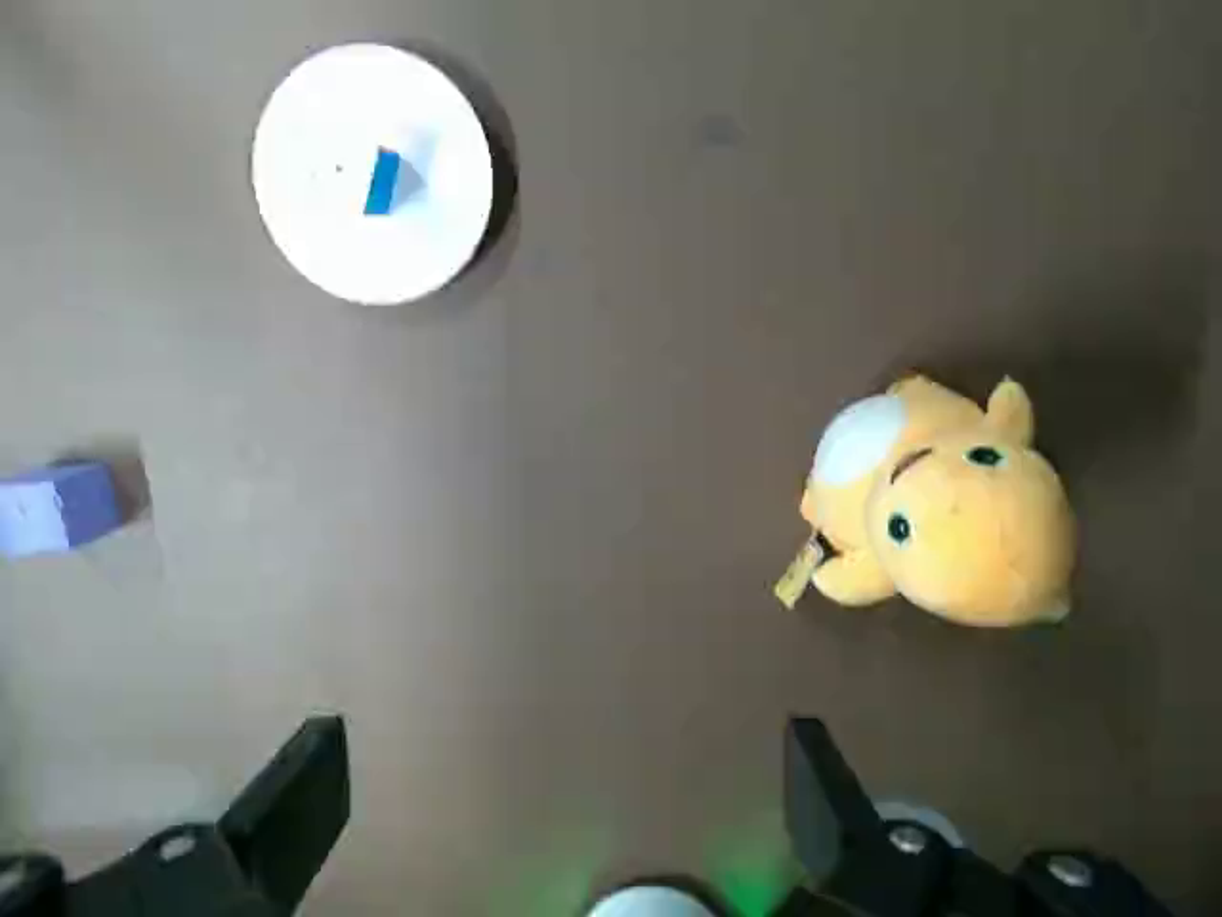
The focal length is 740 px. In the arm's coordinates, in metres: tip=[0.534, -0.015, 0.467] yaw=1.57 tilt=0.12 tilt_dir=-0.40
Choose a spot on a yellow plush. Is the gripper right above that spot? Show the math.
Yellow plush: pixel (930, 501)
Spot straight below the gripper: (631, 401)
Error right in the image: about 0.171 m
Error up in the image: about -0.027 m
Image right, in the arm's axes = (cos(yaw), sin(yaw)) = (cos(1.57), sin(1.57)) = (0.001, 1.000)
Image up, in the arm's axes = (-sin(yaw), cos(yaw)) = (-1.000, 0.001)
Move = error right * image right + error up * image up = 0.171 * (0.001, 1.000) + (-0.027) * (-1.000, 0.001) = (0.027, 0.171) m
Target = tip + move = (0.534, -0.015) + (0.027, 0.171) = (0.561, 0.156) m
Distance to move = sqrt(0.027^2 + 0.171^2) = 0.173 m
Lined up (within 0.02 m)? 0.173 >= 0.02, so no
